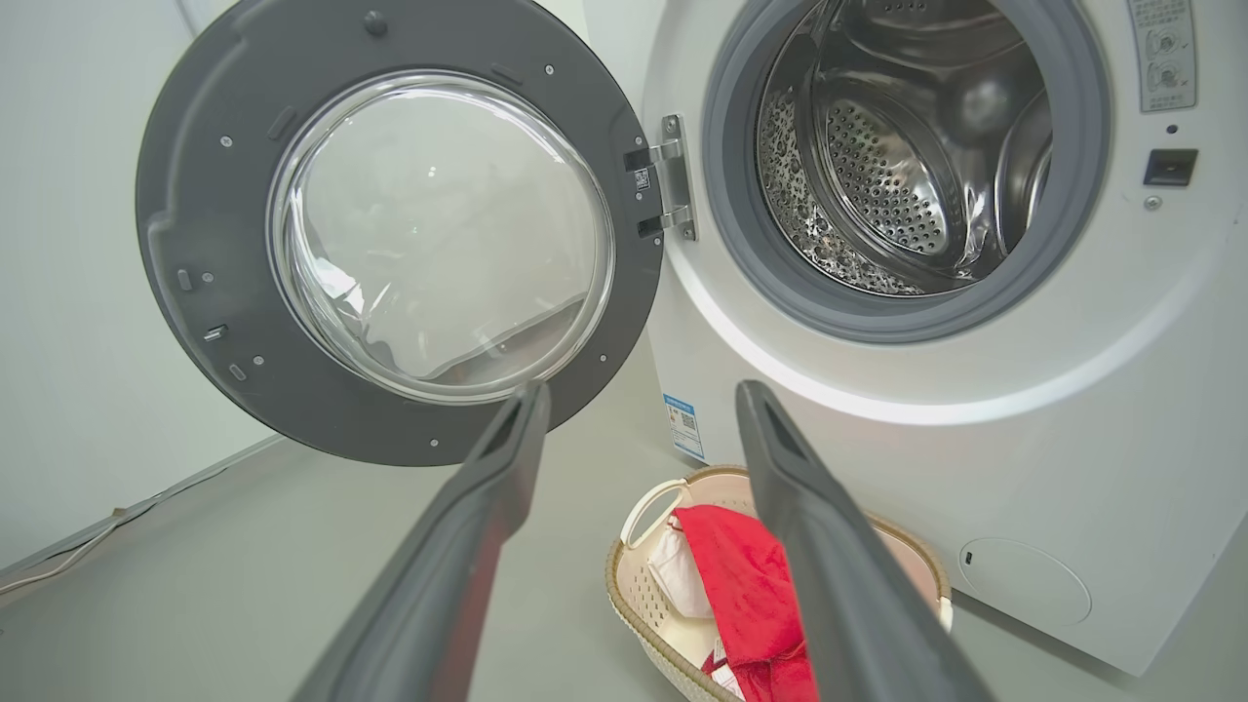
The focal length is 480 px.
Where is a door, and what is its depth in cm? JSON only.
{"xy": [195, 195], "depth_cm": 34.4}
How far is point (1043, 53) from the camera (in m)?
0.286
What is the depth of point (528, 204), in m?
0.426
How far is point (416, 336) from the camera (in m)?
0.411
